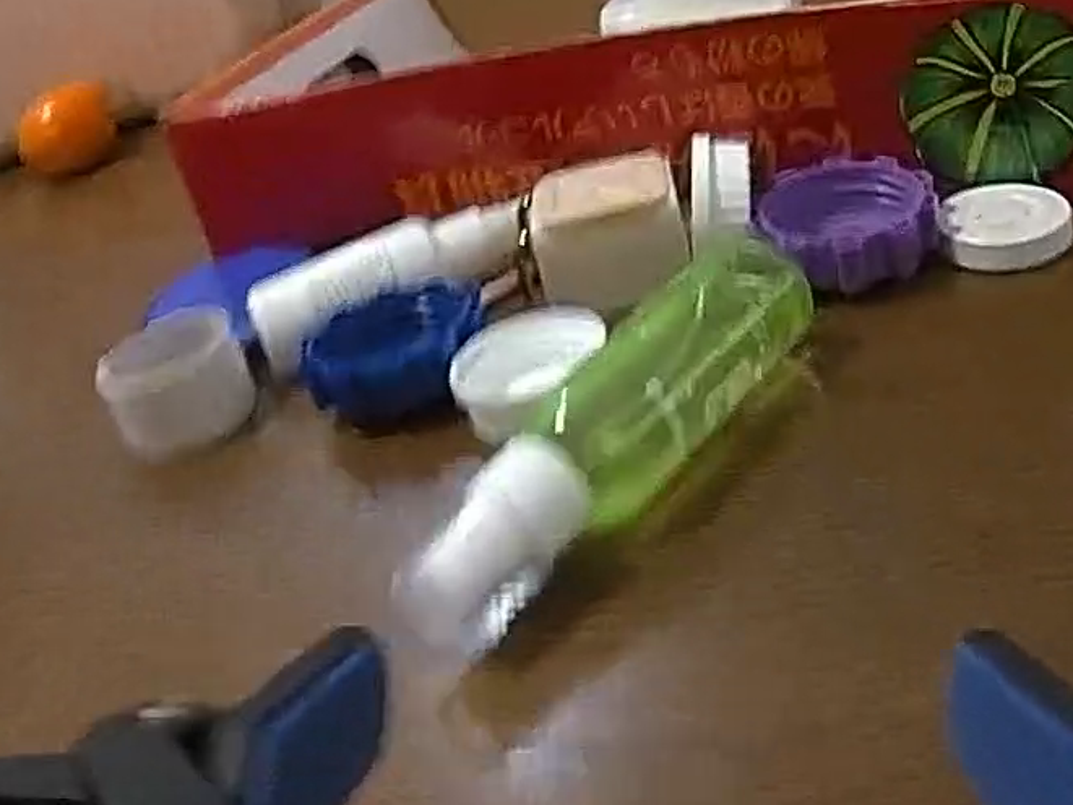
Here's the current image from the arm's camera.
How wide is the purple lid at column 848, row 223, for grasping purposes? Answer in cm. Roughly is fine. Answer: 5
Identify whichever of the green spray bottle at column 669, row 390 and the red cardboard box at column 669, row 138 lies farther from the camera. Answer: red cardboard box
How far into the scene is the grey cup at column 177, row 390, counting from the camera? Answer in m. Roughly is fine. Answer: 0.31
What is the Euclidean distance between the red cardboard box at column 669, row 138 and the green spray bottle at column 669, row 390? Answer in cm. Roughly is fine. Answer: 12
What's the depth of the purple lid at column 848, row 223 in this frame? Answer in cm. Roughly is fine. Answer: 32
